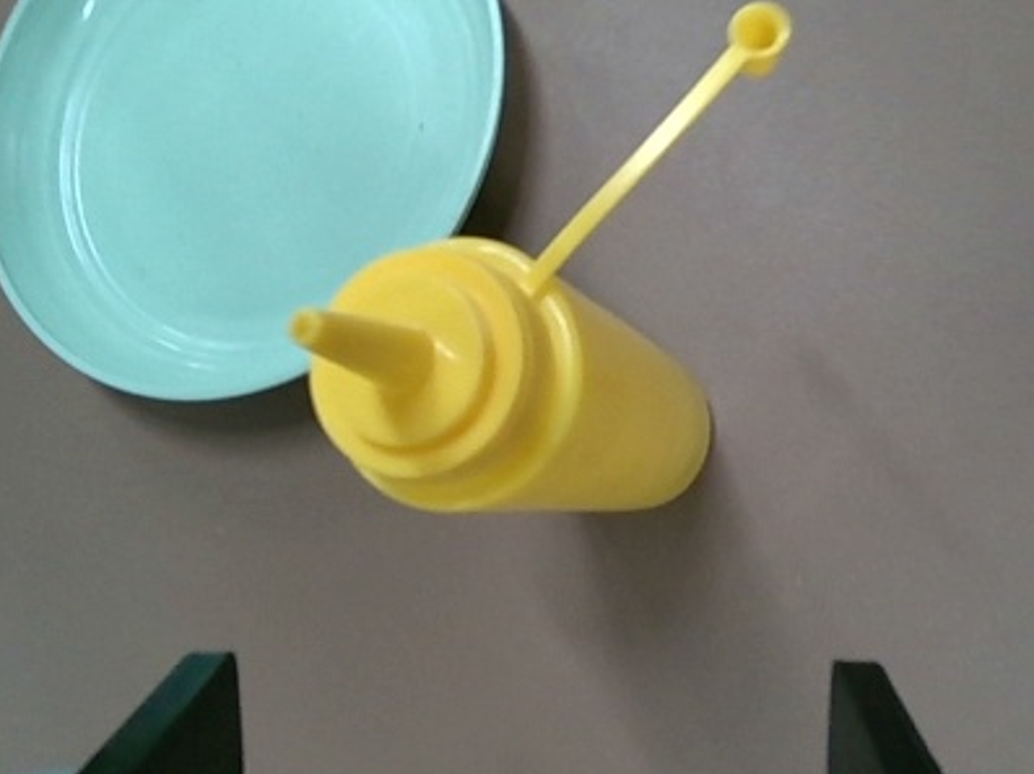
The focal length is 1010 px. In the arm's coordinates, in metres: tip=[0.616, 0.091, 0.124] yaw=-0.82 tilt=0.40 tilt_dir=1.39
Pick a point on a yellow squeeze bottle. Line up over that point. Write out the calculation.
Yellow squeeze bottle: at (474, 383)
Where the gripper would land: (680, 612)
Offset right in the image ≈ -0.004 m
Offset up in the image ≈ 0.047 m
Image right, in the arm's axes = (cos(yaw), sin(yaw)) = (cos(-0.82), sin(-0.82)) = (0.682, -0.731)
Image up, in the arm's axes = (-sin(yaw), cos(yaw)) = (0.731, 0.682)
Move = offset right * image right + offset up * image up = -0.004 * (0.682, -0.731) + 0.047 * (0.731, 0.682) = (0.032, 0.035) m
New position = tip + move = (0.616, 0.091) + (0.032, 0.035) = (0.648, 0.126) m
Distance to move = sqrt(0.032^2 + 0.035^2) = 0.047 m
Lined up before the move (within 0.02 m)? 0.047 >= 0.02, so no
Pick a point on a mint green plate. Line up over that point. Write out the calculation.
Mint green plate: at (248, 76)
Where the gripper would land: (680, 612)
Offset right in the image ≈ -0.150 m
Offset up in the image ≈ 0.182 m
Image right, in the arm's axes = (cos(yaw), sin(yaw)) = (cos(-0.82), sin(-0.82)) = (0.682, -0.731)
Image up, in the arm's axes = (-sin(yaw), cos(yaw)) = (0.731, 0.682)
Move = offset right * image right + offset up * image up = -0.150 * (0.682, -0.731) + 0.182 * (0.731, 0.682) = (0.031, 0.234) m
New position = tip + move = (0.616, 0.091) + (0.031, 0.234) = (0.647, 0.325) m
Distance to move = sqrt(0.031^2 + 0.234^2) = 0.236 m
Lined up before the move (within 0.02 m)? 0.236 >= 0.02, so no
